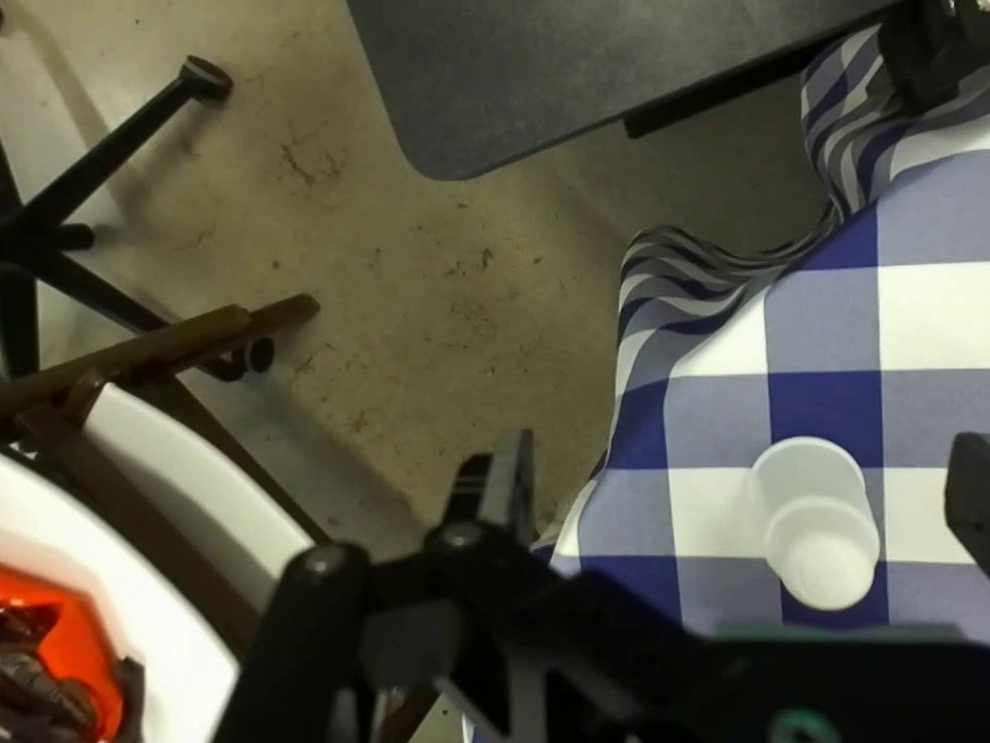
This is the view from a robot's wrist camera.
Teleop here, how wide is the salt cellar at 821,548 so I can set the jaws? 4.4 centimeters
